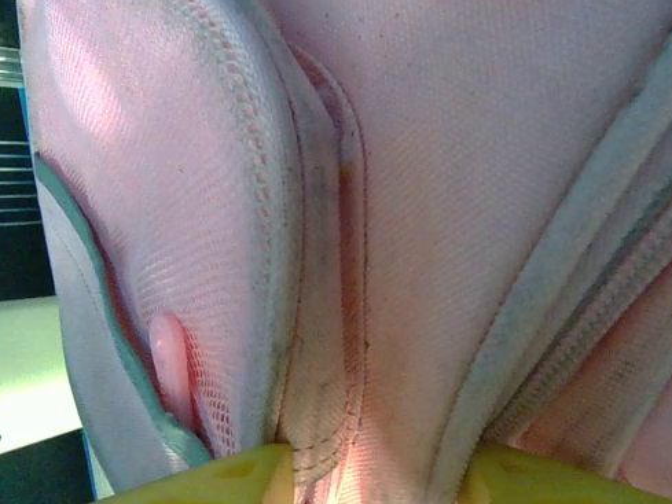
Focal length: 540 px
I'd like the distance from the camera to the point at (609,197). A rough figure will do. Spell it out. Sixty-six millimetres
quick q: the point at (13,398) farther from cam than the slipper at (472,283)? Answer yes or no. No slipper in view
